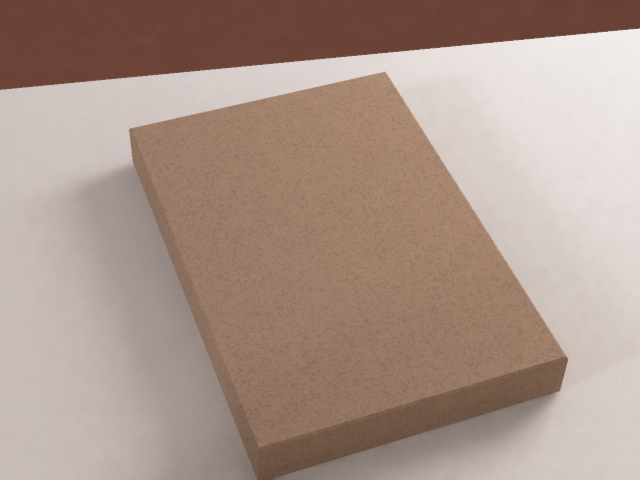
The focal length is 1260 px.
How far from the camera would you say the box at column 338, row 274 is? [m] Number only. 0.457
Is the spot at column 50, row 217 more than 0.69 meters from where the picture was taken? No.
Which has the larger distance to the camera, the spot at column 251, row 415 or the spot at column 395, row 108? spot at column 395, row 108
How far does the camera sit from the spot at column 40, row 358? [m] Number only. 0.453
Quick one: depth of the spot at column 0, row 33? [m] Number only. 2.584
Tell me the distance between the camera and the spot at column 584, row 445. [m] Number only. 0.432
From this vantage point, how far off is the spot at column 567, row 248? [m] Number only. 0.496
